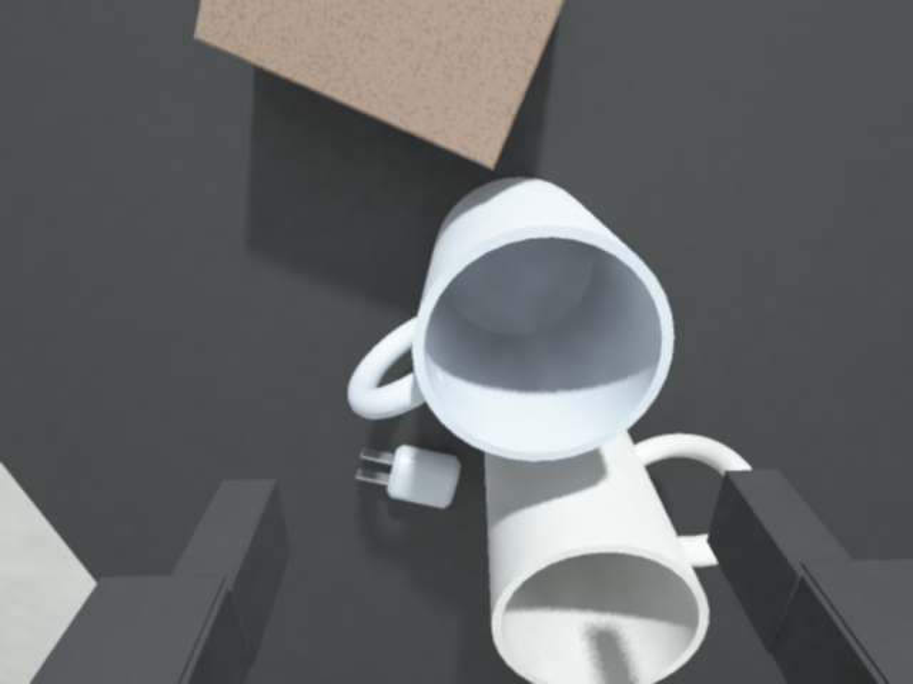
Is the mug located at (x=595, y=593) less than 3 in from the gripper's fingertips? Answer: nope
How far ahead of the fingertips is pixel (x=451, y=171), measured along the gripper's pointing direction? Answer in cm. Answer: around 13.9 cm
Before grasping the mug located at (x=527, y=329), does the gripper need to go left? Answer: nope
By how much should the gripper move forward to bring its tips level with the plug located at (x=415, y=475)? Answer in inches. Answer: around 4.6 in
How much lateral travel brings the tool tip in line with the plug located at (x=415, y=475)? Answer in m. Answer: 0.027 m to the left
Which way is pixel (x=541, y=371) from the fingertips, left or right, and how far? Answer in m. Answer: 0.025 m to the right
